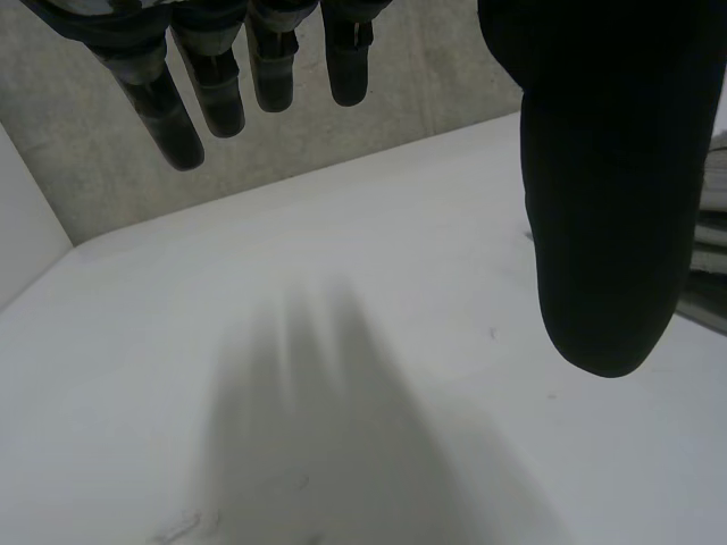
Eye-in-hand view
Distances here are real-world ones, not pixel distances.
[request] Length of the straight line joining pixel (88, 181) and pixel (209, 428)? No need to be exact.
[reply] 23 inches
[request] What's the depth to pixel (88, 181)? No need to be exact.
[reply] 25 inches
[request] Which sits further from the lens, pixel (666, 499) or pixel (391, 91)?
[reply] pixel (391, 91)
